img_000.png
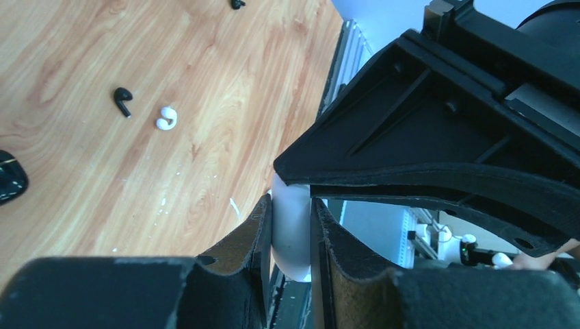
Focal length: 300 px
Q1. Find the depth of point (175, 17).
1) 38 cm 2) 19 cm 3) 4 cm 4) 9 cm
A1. 1

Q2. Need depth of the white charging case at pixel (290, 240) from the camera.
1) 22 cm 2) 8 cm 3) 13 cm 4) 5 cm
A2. 3

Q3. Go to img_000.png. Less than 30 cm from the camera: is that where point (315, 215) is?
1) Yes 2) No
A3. 1

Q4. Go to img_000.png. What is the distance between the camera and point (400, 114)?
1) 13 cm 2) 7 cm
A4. 1

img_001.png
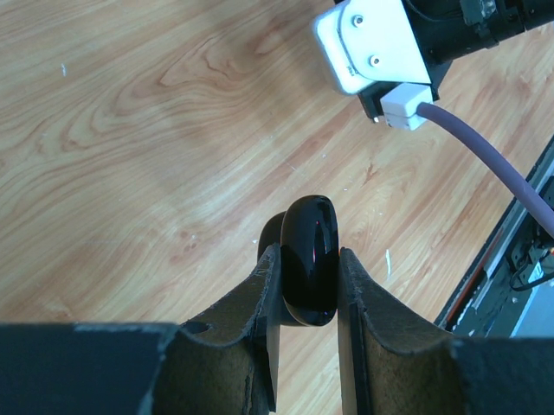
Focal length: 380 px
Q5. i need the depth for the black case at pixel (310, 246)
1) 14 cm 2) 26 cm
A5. 1

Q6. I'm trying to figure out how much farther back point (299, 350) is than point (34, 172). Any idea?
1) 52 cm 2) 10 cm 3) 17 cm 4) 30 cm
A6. 2

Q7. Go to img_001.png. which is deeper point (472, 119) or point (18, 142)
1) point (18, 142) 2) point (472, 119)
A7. 2

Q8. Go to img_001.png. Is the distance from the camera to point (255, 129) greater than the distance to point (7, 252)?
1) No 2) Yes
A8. 2

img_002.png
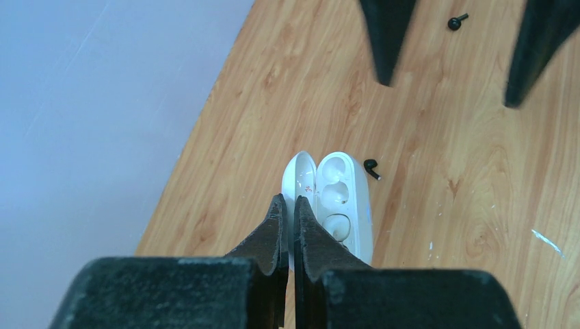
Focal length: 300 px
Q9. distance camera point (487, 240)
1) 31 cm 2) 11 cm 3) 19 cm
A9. 1

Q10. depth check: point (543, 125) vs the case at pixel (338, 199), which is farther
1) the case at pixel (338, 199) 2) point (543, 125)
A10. 2

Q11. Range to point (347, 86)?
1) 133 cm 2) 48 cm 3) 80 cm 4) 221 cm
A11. 2

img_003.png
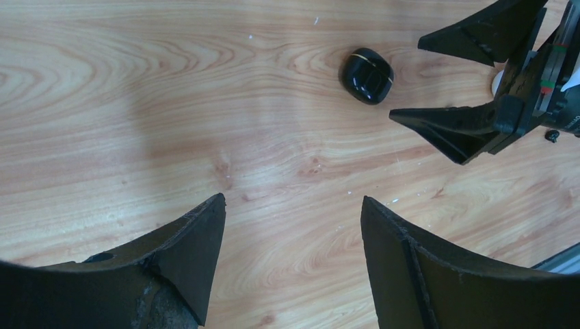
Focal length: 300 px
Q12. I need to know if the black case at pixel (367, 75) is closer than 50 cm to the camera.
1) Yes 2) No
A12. 1

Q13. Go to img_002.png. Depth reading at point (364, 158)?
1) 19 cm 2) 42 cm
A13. 2

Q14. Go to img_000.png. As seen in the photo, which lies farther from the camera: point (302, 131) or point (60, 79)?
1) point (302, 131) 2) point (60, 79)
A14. 1

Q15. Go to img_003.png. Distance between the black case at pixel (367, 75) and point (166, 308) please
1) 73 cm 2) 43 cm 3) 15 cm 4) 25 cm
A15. 4

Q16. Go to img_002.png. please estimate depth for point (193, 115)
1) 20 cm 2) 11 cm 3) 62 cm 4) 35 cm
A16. 3

